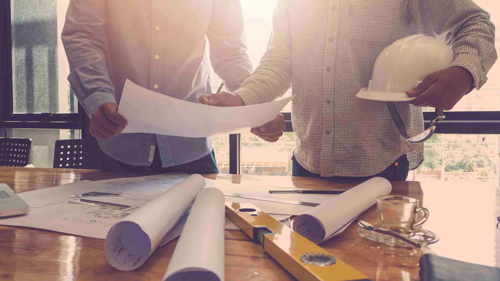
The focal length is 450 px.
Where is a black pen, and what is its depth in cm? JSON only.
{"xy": [312, 191], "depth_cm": 115.2}
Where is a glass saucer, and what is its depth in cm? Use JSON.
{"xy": [398, 242], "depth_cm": 75.6}
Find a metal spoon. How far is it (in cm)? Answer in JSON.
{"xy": [387, 232], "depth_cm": 74.7}
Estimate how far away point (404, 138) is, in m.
1.418
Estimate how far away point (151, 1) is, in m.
1.633
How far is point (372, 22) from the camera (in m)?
1.414
